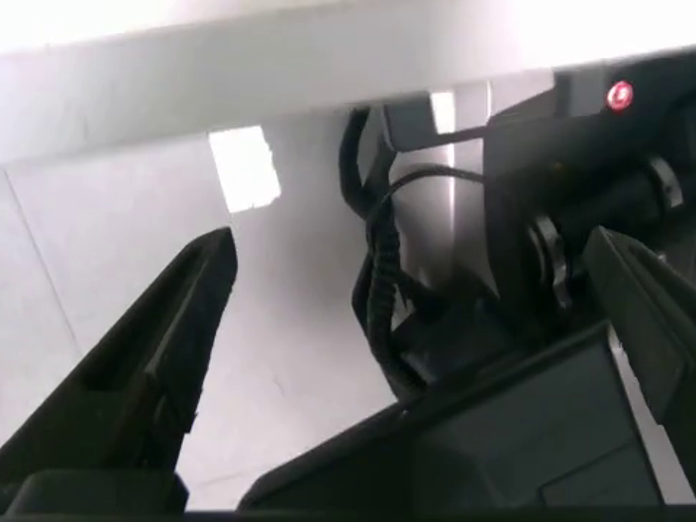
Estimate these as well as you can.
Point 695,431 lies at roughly 3in from the camera.
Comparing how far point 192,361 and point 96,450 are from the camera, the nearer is point 96,450.
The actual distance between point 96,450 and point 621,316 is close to 4in.
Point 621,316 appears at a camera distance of 4in.
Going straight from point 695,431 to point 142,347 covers 4in.
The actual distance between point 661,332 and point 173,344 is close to 4in.
